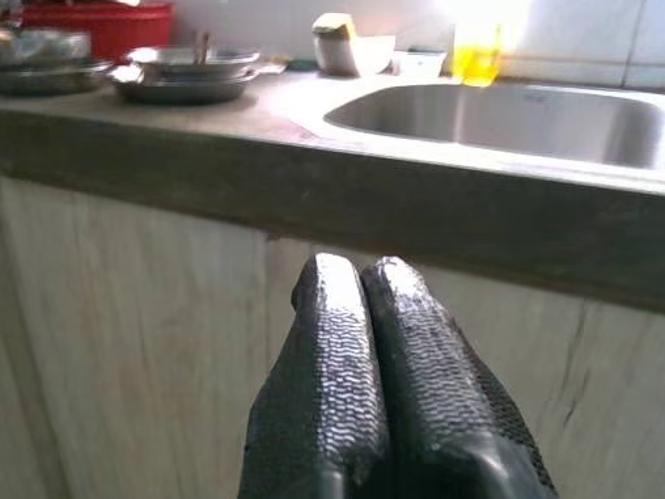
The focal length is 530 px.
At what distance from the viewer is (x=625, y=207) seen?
353mm

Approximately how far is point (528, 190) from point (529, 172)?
13mm

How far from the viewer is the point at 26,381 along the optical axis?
30.64 inches

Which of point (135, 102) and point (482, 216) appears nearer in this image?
point (482, 216)

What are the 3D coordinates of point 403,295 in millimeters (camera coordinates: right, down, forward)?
(11, 7, 81)

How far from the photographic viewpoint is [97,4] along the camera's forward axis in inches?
32.94

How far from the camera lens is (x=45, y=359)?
0.758 meters

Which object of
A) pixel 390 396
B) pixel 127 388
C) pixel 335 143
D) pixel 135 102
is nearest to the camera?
pixel 390 396

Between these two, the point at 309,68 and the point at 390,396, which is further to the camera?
the point at 309,68

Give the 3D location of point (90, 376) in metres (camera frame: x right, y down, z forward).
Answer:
(-0.333, 0.175, 0.728)

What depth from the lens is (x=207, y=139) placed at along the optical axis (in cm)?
46.4

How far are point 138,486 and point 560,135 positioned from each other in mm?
819

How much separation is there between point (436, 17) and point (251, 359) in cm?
63.0

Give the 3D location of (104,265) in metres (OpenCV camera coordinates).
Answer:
(-0.269, 0.018, 0.616)

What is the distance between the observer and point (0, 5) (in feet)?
3.469

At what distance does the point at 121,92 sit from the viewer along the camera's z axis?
0.587m

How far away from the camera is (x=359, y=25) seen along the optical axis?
0.916 meters

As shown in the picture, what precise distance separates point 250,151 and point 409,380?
1.333ft

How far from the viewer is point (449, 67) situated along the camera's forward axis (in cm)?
86.8

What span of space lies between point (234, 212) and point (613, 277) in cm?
30.7

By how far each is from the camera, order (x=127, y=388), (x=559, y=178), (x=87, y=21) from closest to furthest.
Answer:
1. (x=559, y=178)
2. (x=127, y=388)
3. (x=87, y=21)

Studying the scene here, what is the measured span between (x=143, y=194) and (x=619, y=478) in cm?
49.3

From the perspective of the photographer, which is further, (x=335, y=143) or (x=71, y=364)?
(x=71, y=364)
